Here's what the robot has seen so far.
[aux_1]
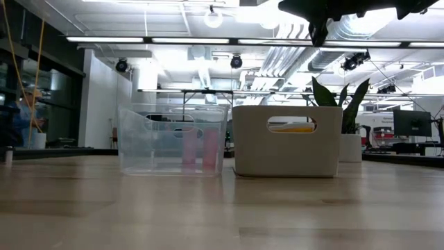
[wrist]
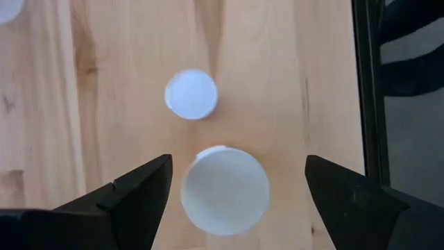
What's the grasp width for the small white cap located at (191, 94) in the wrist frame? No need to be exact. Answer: About 3cm across.
